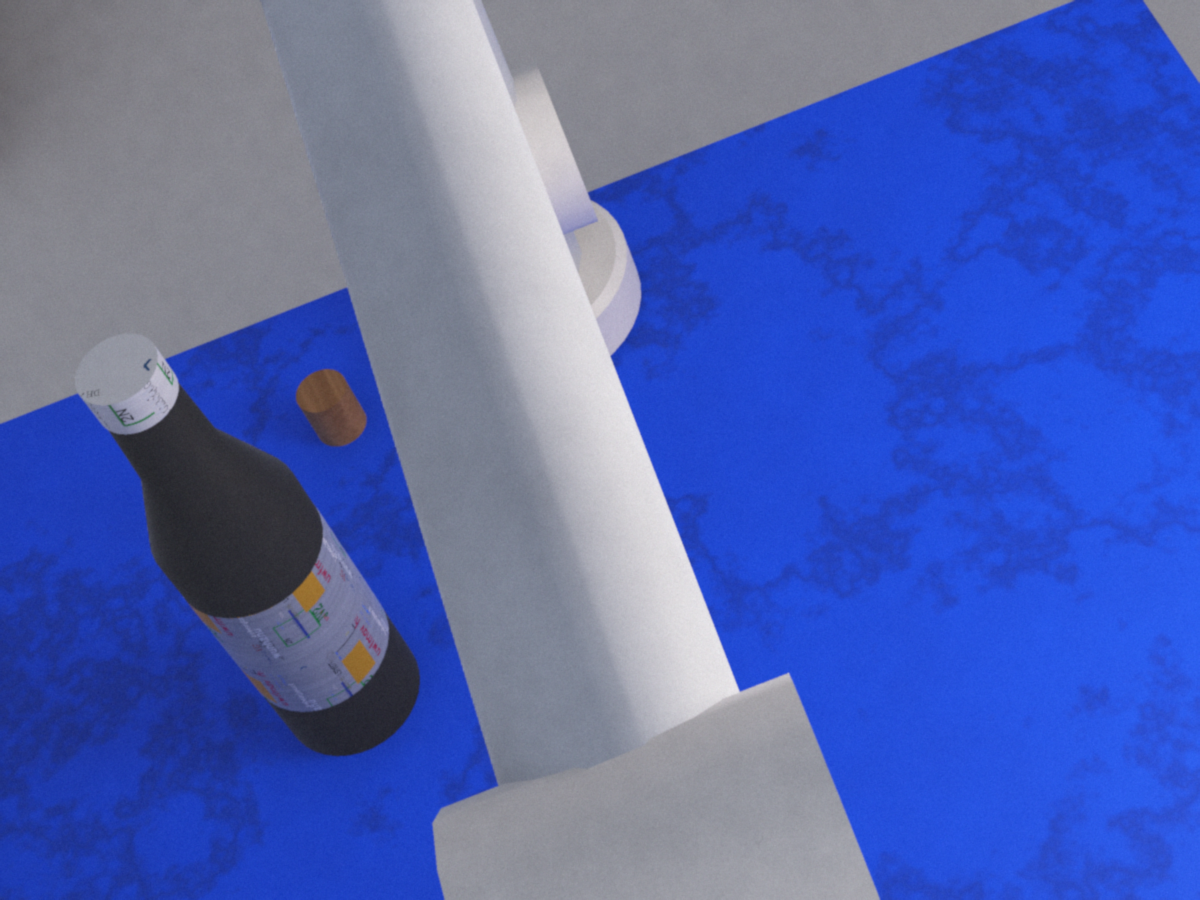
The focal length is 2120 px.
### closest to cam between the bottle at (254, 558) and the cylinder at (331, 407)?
the bottle

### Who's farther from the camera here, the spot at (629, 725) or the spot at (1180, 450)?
the spot at (1180, 450)

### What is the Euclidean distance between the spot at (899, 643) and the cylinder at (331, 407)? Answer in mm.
about 280mm

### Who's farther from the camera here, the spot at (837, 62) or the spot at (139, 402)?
the spot at (837, 62)

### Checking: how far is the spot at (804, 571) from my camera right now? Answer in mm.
about 873mm

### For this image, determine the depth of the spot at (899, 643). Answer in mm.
about 842mm

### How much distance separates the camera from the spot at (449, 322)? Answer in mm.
about 496mm

